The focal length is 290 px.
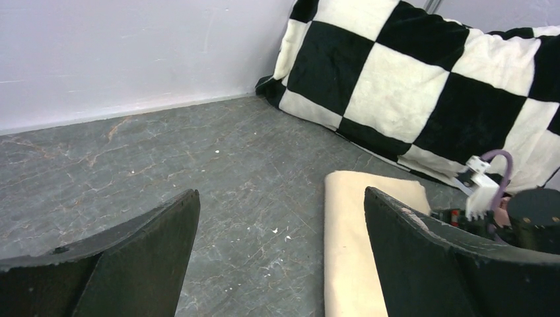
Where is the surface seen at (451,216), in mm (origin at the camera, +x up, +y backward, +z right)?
(-78, -387, 228)

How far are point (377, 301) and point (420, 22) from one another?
48.1 centimetres

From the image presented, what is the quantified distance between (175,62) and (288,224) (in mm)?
401

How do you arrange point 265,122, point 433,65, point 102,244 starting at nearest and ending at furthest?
1. point 102,244
2. point 433,65
3. point 265,122

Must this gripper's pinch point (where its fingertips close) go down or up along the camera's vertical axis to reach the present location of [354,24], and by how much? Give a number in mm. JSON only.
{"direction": "up", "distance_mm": 267}

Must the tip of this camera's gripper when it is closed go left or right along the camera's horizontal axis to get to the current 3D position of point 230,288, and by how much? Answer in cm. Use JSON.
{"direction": "left", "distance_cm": 7.8}

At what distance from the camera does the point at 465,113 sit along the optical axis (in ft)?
1.703

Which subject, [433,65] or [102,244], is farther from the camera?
[433,65]

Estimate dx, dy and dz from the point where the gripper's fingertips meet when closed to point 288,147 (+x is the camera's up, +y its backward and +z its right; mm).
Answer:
(44, -474, 12)

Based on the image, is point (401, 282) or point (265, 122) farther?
point (265, 122)

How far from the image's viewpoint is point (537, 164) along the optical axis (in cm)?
55.1

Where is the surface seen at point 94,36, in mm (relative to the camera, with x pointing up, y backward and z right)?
(212, -487, -329)

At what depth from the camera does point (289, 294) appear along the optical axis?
428 mm

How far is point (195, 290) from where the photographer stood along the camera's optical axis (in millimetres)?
407

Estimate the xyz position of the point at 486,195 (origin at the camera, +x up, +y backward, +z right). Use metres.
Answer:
(-0.049, -0.386, 0.276)

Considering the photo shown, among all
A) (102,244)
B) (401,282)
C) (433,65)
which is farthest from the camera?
(433,65)

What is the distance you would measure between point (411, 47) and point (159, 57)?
482 millimetres

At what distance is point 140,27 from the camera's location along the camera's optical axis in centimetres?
51.1

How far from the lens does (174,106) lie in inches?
25.15

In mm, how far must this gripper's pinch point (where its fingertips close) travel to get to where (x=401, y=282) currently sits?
70

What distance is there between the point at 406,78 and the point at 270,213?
347 millimetres

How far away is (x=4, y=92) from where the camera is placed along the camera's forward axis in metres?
0.489

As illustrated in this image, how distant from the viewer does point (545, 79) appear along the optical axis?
0.500 metres

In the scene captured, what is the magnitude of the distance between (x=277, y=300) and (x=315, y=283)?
68 mm

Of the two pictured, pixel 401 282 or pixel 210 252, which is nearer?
pixel 401 282

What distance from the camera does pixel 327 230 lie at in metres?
0.476

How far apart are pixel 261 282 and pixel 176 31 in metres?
0.479
